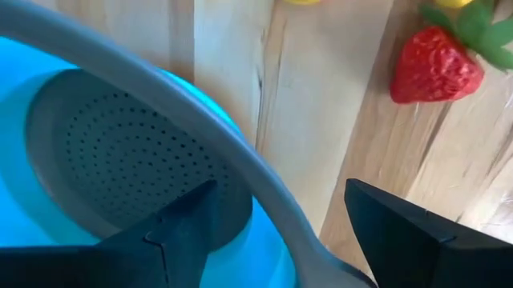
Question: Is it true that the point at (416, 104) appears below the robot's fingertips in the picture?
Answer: no

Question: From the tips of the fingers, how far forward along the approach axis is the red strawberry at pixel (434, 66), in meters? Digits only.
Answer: 0.006

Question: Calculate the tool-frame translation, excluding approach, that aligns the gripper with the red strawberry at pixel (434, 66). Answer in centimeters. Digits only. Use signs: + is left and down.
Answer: [-5.5, -4.9]

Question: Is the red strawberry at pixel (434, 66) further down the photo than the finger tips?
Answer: no

